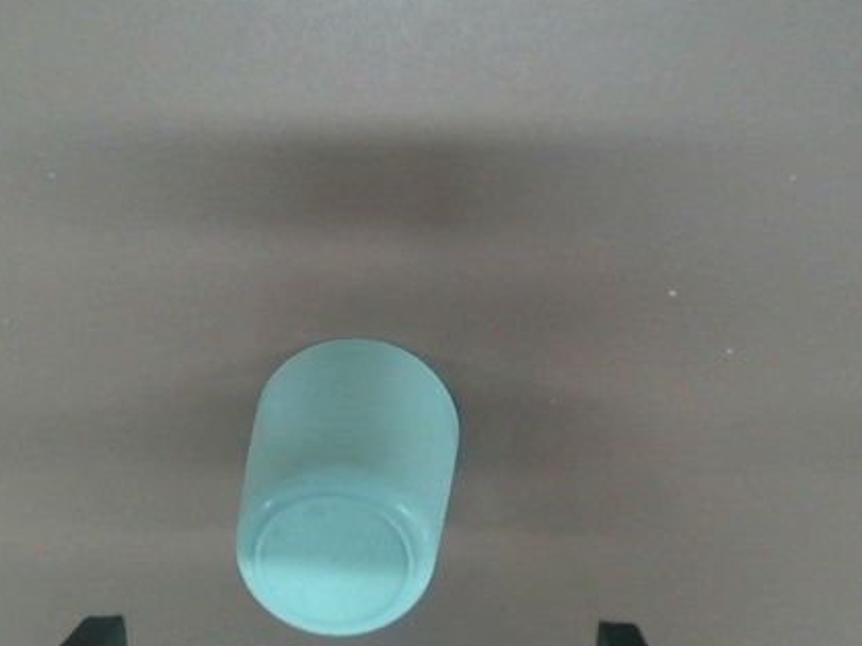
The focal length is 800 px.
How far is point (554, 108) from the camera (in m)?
0.26
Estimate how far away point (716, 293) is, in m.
0.28
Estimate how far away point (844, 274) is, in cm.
28.1
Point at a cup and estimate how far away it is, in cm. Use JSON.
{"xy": [340, 490], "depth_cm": 21.7}
